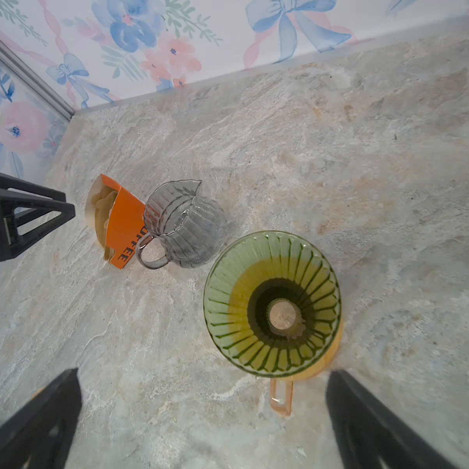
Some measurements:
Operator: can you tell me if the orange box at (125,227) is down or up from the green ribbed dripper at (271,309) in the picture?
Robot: up
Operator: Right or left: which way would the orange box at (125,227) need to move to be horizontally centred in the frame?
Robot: right
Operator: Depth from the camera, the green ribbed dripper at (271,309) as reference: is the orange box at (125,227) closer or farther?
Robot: farther
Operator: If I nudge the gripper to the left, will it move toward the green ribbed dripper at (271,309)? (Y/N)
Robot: N
